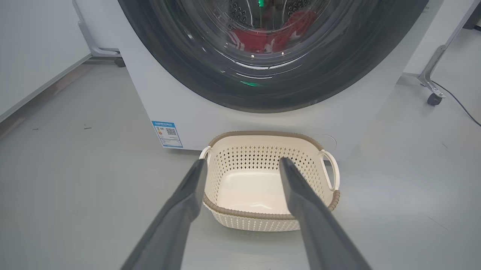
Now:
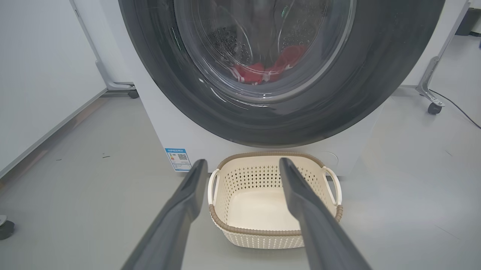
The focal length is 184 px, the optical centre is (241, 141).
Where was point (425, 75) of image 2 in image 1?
[429, 65]
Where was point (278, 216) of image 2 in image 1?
[271, 199]
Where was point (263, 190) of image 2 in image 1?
[257, 171]
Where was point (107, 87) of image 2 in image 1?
[91, 52]
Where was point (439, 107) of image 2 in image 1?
[440, 98]
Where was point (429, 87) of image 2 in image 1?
[431, 77]
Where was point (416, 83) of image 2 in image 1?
[419, 71]
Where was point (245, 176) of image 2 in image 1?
[238, 156]
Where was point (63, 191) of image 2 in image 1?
[40, 163]
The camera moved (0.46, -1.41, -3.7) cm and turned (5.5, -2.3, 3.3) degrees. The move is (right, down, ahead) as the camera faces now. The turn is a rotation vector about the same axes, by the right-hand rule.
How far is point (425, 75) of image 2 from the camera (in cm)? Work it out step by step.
Match in image 1: (429, 65)
Lens distortion: too large to triangulate
Estimated depth ≈ 88.7 cm
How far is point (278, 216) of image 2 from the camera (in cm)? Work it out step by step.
Match in image 1: (271, 199)
Lens distortion: small
Corrected for the turn = (271, 199) rotated by (-5.5, 2.3, -3.3) degrees = (284, 217)
Parallax in x = 284 − 278 = 6 px, too small to triangulate
Estimated depth ≈ 49.1 cm
